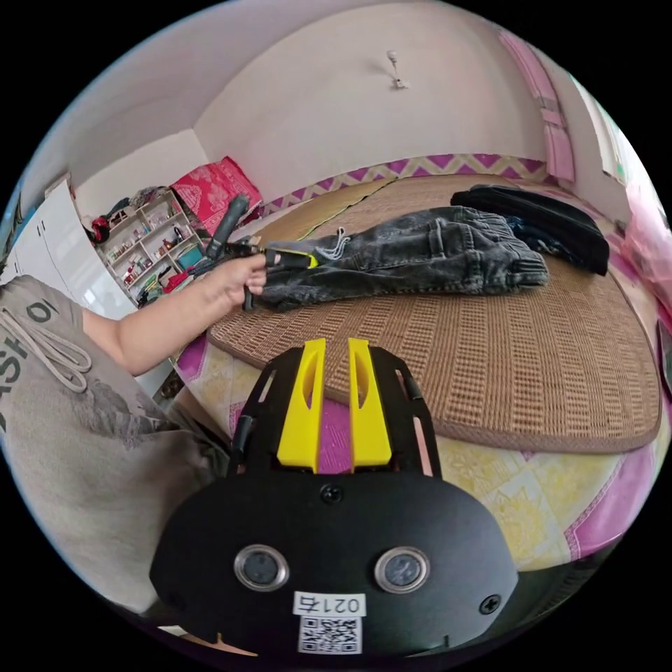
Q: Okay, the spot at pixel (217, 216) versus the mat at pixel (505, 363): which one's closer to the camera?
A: Looks like the mat at pixel (505, 363).
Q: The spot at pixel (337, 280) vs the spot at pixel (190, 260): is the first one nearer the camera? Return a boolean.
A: true
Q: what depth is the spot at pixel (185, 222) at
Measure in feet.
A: The depth is 6.9 feet.
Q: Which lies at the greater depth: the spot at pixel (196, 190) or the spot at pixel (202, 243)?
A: I'd go with the spot at pixel (202, 243).
